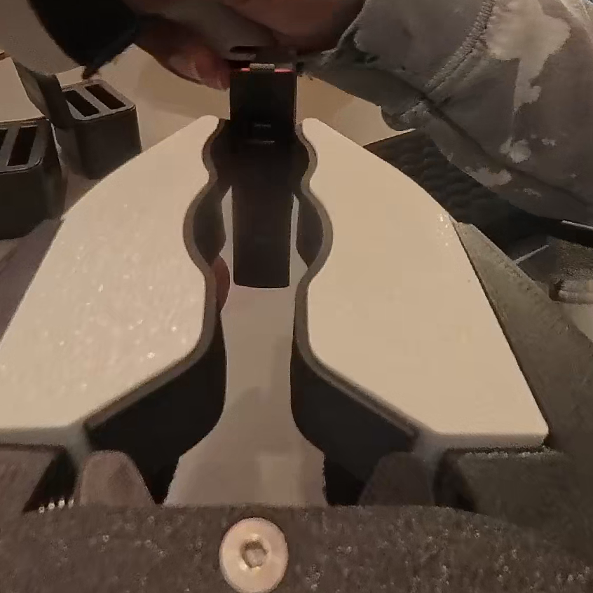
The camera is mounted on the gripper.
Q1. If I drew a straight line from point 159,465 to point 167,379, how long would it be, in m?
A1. 0.014 meters

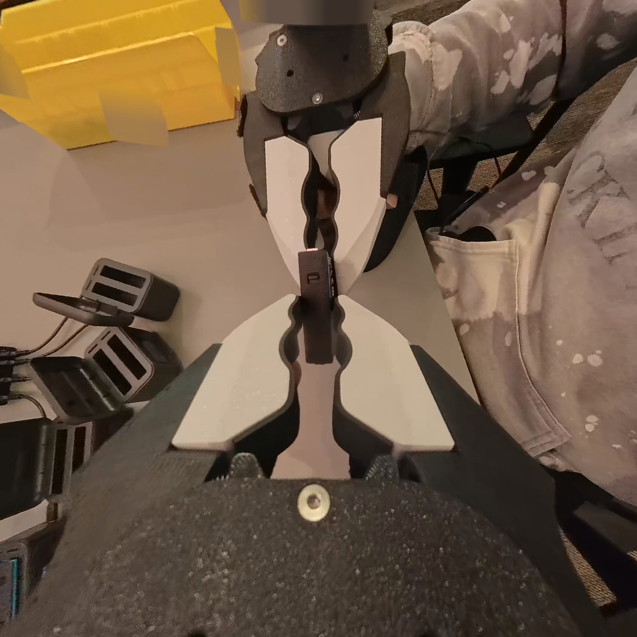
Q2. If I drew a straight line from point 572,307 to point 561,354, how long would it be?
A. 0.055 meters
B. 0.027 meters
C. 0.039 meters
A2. C. 0.039 meters

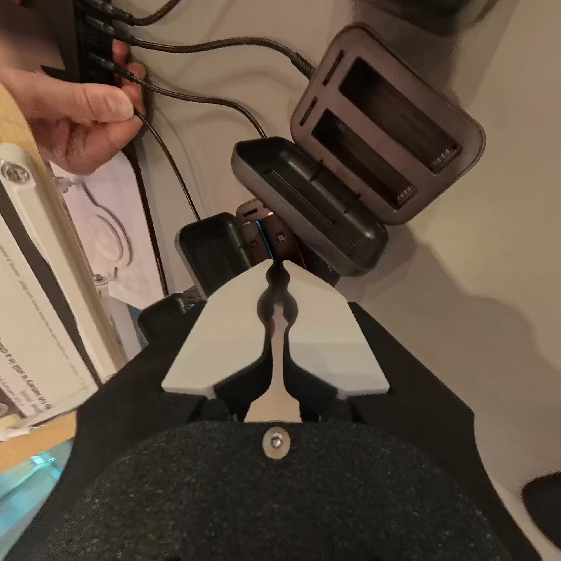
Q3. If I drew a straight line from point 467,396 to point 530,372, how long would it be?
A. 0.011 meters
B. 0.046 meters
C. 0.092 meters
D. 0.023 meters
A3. B. 0.046 meters

